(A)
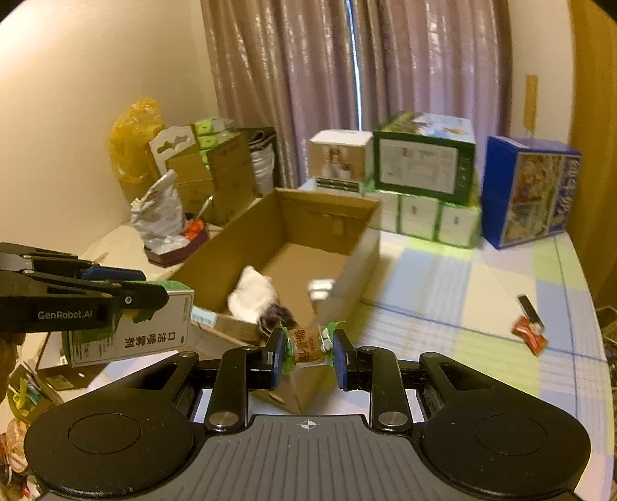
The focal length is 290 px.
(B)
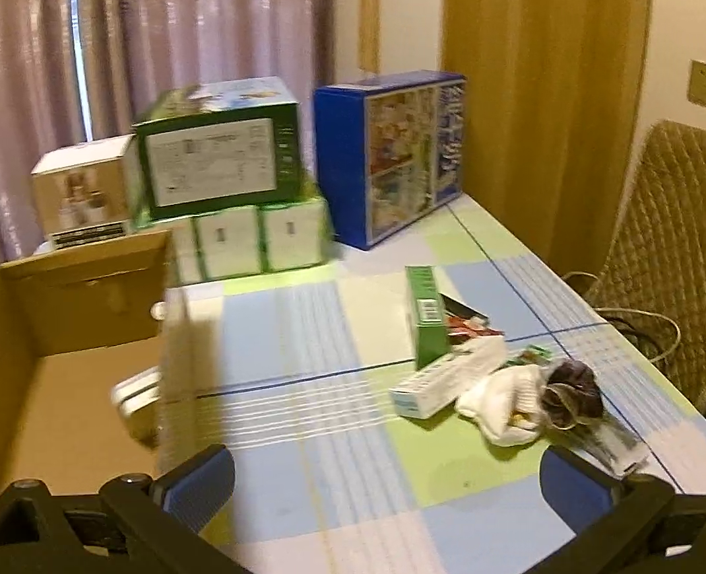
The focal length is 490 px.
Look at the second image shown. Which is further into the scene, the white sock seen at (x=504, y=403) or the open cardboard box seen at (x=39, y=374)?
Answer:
The open cardboard box.
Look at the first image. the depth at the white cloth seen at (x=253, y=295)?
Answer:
44.6 centimeters.
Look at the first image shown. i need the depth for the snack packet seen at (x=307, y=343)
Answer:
13.7 centimeters.
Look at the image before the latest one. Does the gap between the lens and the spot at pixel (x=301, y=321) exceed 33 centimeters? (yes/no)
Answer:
Yes.
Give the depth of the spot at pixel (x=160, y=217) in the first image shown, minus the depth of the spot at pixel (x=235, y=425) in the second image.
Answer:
71.8 centimeters.
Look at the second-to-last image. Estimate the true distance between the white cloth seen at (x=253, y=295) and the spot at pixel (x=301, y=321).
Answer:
8.7 centimeters.
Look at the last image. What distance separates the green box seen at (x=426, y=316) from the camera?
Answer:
47.2 centimeters.
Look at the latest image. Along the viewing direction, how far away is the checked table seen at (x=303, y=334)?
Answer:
54.7 centimeters.
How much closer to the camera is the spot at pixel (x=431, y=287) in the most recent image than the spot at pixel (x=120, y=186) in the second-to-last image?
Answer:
90.4 centimeters.
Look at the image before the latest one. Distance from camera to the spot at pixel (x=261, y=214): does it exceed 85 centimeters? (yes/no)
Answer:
No.
